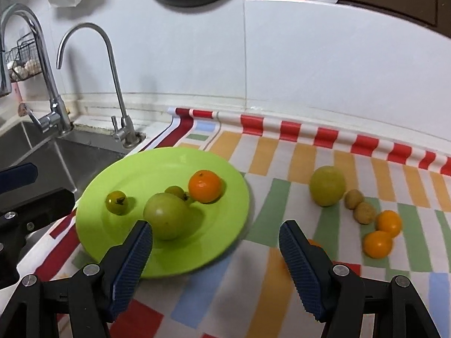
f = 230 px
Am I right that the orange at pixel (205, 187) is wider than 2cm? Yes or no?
Yes.
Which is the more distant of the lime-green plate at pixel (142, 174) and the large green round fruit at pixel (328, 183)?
lime-green plate
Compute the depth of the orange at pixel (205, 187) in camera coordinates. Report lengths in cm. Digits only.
26.9
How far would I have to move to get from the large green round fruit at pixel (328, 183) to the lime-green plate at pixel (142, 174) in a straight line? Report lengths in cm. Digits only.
25.5
